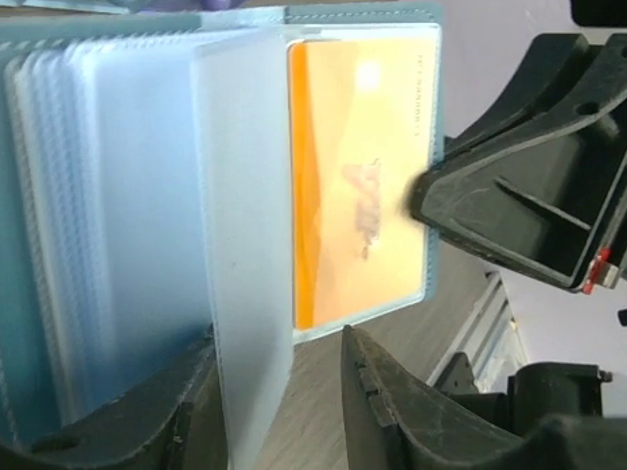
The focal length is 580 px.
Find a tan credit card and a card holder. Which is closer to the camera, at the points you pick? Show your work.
Tan credit card: pixel (361, 81), depth ≈ 16.4 cm
Card holder: pixel (116, 252), depth ≈ 11.6 cm
Comparison: 11.6 < 16.4
Closer: card holder
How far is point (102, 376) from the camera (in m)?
0.122
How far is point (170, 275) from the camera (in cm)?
12.3
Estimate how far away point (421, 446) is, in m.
0.068
